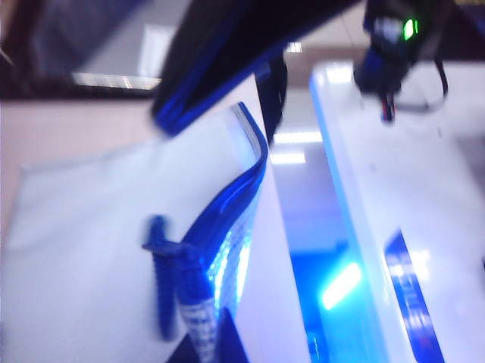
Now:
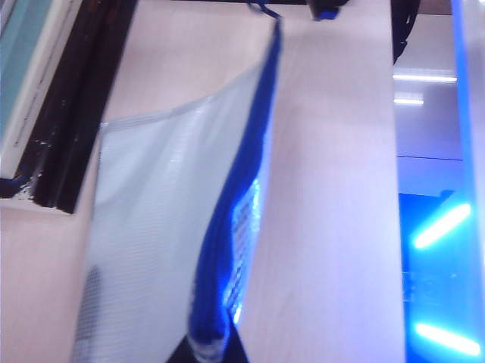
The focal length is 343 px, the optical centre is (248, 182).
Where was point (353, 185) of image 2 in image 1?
[252, 285]
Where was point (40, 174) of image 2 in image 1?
out of view
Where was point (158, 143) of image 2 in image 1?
[13, 275]
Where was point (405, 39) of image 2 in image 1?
[280, 112]
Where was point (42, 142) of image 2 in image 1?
out of view
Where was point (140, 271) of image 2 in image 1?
out of view
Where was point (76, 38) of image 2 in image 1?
out of view
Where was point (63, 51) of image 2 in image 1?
out of view
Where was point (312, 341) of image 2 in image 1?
out of view
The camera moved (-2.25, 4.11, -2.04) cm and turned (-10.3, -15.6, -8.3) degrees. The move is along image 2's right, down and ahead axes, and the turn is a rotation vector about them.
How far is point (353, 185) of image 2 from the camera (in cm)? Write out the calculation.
Same point in image 1: (252, 285)
Lens distortion: small
With the camera's turn undone = (252, 285) rotated by (10.3, 15.6, 8.3) degrees = (335, 229)
Disparity in y = 229 - 185 = 44 px
Pixels from centre = 229 - 182 = 47 px
Depth = (focal length × move down - pixels from centre × move ahead) / disparity = (343 × 4.11 - 47 × (-2.04)) / 44 = (1409.73 - (-95.88)) / 44 = 1505.61 / 44 = 34.2 cm
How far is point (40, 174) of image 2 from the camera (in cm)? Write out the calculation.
Same point in image 1: out of view, so can't triangulate
Depth by eye ≈ 31.9 cm
